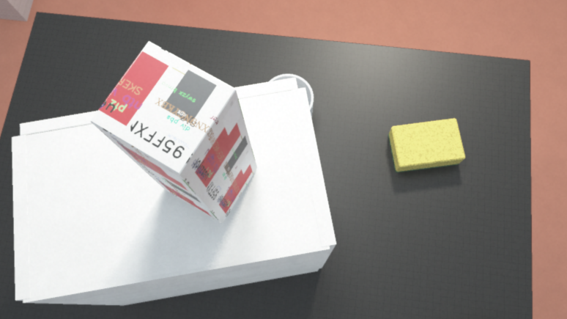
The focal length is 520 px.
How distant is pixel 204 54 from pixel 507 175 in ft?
1.842

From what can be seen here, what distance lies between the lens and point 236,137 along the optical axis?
41.6 cm

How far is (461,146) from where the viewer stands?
83.5cm

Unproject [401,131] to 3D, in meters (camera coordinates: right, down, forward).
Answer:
(0.193, -0.045, 0.844)

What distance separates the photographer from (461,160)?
83.7cm

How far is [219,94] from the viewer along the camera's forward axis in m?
0.351

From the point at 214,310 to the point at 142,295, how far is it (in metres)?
0.159

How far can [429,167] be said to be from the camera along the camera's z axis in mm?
859

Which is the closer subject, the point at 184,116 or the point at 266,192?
the point at 184,116

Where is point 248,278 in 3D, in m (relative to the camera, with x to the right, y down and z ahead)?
(-0.048, 0.164, 0.718)

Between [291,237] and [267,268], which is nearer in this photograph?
[291,237]

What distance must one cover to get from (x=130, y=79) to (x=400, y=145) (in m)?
0.565

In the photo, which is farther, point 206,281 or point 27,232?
point 206,281

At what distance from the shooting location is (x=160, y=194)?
0.542 metres

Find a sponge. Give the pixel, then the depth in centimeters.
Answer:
[425,145], 83.6 centimeters

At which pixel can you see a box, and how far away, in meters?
[181,130], 0.345 meters

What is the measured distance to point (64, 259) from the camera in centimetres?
52.6

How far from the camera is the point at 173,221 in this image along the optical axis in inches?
21.02

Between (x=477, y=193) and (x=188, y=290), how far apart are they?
0.484 m
